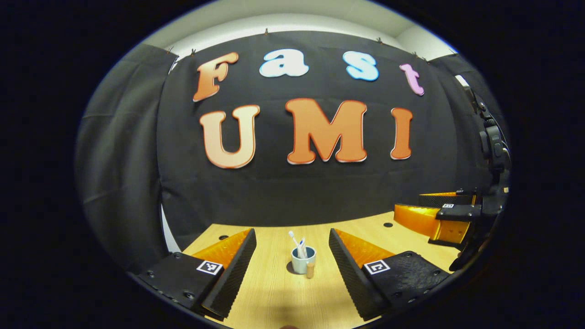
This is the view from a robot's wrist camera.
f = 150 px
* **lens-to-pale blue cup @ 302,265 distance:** 39.2 cm
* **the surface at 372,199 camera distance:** 74.5 cm
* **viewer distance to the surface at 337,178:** 70.7 cm
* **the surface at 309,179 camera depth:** 71.0 cm
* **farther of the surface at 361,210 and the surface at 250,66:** the surface at 361,210
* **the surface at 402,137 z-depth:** 64.2 cm
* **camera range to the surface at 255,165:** 69.6 cm
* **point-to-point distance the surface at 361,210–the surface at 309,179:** 40.2 cm
